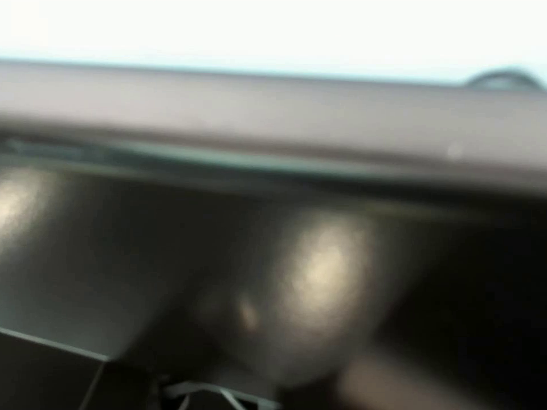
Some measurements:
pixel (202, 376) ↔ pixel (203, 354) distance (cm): 0.8
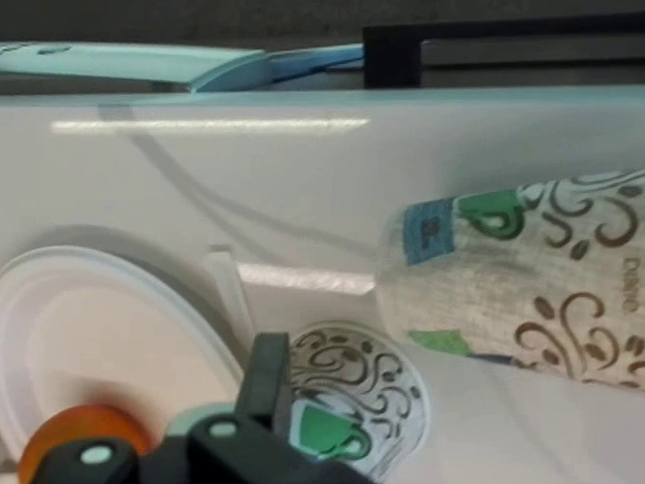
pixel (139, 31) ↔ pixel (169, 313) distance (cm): 120.0
